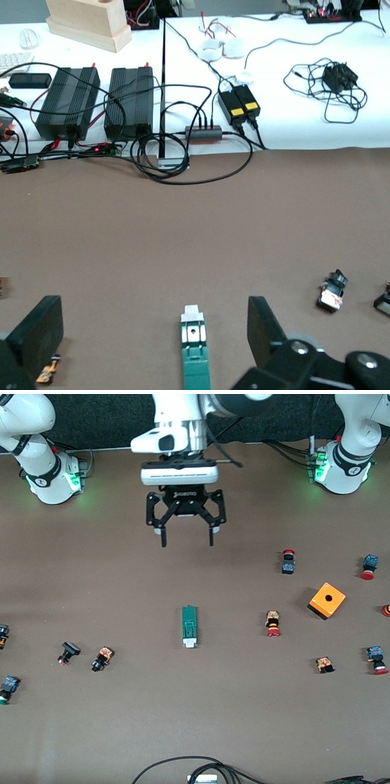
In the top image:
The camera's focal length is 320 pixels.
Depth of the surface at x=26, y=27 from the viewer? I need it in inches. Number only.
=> 45.3
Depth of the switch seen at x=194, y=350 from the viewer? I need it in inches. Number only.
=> 20.3
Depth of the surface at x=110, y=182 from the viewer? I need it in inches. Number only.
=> 29.4
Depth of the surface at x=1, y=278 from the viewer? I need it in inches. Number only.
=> 24.1
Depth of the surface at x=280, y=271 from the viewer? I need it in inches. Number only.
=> 24.9
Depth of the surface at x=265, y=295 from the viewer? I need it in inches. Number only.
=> 23.8
